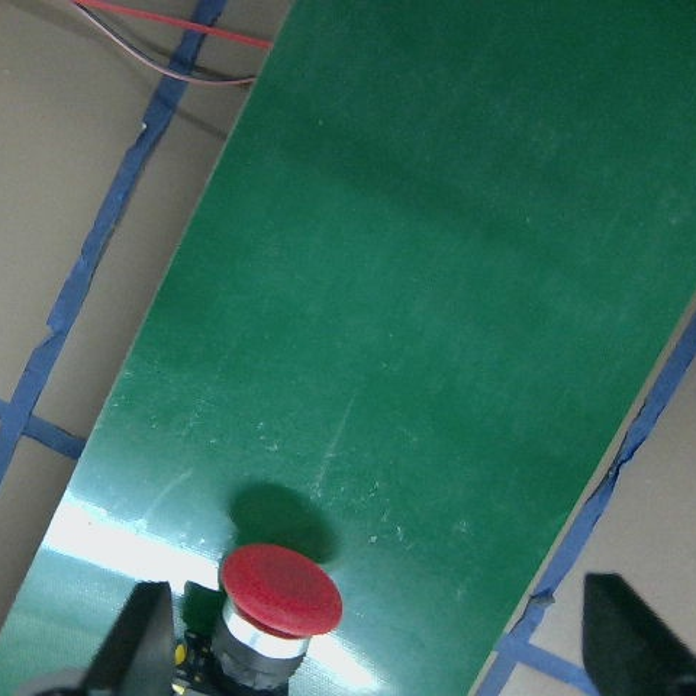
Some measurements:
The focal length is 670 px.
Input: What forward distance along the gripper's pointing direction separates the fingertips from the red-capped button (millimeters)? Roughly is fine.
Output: 46 millimeters
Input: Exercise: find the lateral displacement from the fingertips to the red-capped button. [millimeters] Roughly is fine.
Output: left: 26 millimeters
